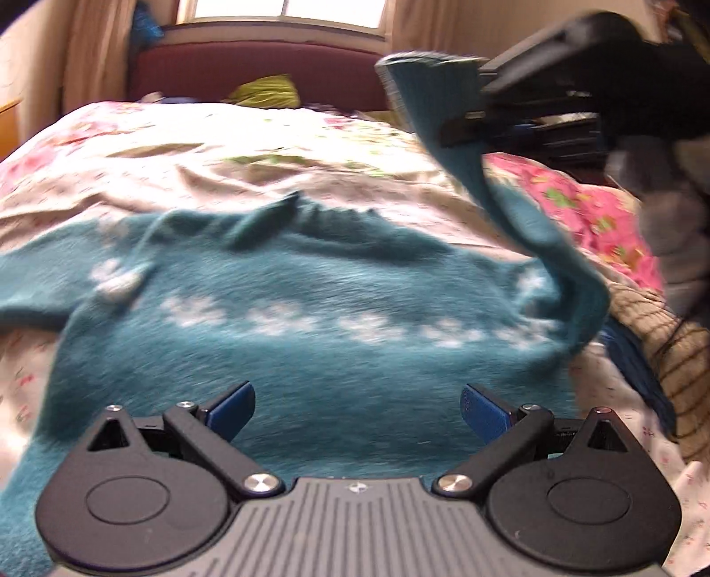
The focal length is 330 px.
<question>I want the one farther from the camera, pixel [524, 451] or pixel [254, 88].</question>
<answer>Pixel [254, 88].</answer>
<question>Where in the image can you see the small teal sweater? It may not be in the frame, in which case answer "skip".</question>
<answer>[311, 355]</answer>
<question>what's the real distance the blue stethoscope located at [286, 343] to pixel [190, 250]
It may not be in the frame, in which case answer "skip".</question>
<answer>skip</answer>
